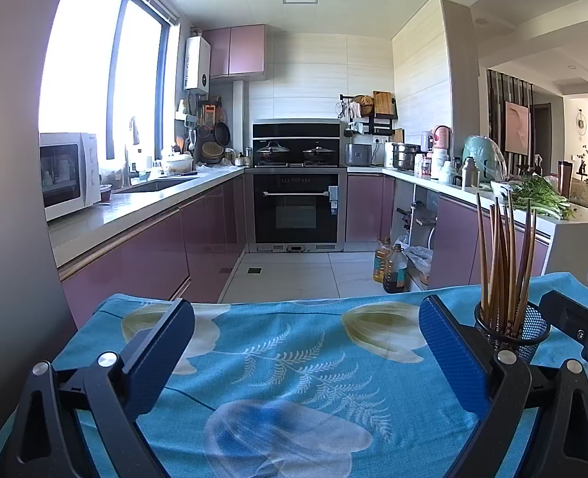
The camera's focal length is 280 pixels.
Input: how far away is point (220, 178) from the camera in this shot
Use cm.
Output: 166.0 centimetres.
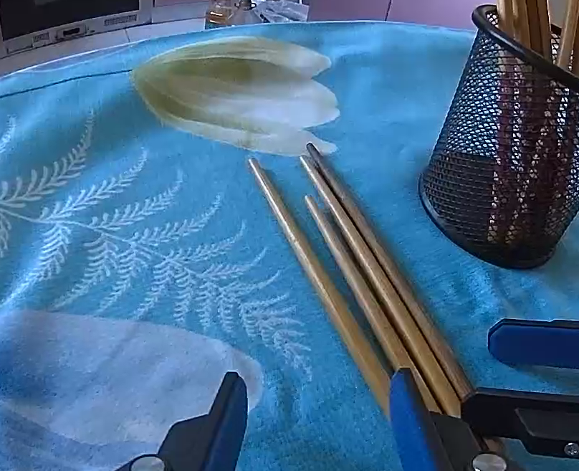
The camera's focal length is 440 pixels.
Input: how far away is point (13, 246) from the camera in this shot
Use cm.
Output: 16.2 centimetres.
